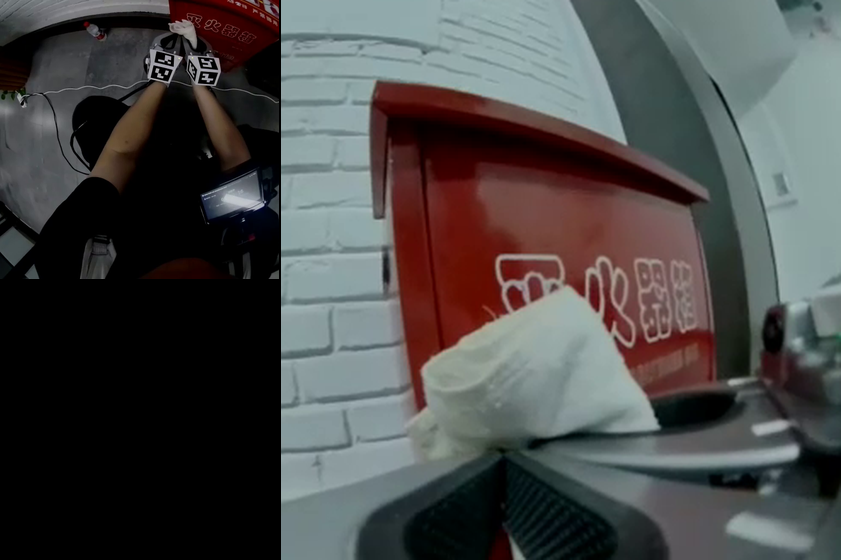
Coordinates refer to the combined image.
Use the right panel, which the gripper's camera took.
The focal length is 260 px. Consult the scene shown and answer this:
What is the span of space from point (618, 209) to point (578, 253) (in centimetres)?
6.6

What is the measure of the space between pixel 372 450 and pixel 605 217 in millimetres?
370

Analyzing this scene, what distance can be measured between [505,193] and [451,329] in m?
0.084

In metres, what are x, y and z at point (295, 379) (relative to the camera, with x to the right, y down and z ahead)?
(-0.304, 0.106, 0.179)

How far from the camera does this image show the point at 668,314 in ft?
0.753

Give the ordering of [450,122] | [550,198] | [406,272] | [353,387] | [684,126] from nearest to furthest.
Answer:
[406,272] < [450,122] < [550,198] < [353,387] < [684,126]

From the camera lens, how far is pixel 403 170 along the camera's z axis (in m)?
0.112

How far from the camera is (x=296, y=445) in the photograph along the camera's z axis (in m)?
0.158

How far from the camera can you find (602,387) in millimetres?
96

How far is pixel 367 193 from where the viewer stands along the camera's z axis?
280 mm

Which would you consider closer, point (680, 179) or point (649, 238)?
point (649, 238)

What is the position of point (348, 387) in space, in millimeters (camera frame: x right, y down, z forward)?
(-253, 125, 220)

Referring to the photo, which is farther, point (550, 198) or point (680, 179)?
point (680, 179)

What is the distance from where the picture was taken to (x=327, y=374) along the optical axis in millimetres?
207

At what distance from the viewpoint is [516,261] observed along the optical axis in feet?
0.461

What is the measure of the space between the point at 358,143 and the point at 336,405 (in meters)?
0.368

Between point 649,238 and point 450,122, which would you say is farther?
point 649,238

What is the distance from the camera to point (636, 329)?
0.194 metres

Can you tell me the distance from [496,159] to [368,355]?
273 millimetres

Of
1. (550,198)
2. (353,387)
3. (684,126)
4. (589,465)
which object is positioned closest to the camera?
(589,465)

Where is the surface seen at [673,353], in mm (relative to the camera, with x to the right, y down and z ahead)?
(104, 63, 229)

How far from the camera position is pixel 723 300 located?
47.9 cm
